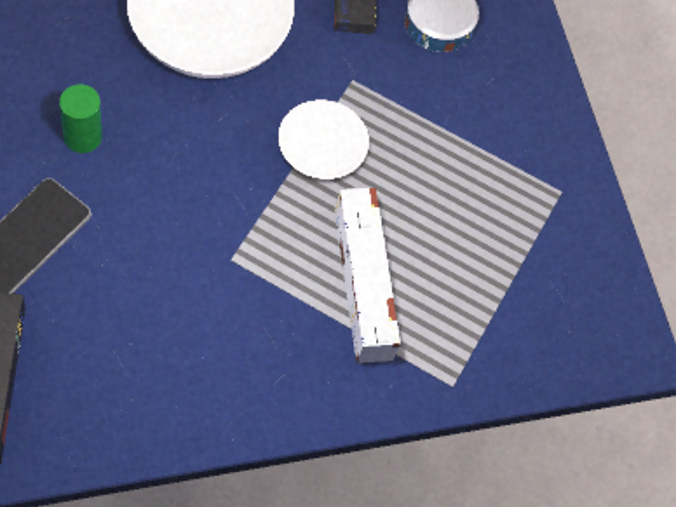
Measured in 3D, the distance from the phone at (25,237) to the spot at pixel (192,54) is 30 cm.
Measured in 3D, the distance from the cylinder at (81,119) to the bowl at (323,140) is 28 cm.
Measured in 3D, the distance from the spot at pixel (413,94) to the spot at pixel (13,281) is 52 cm.
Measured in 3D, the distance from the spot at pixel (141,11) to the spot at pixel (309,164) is 27 cm.
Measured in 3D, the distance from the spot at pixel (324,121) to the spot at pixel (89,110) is 28 cm.
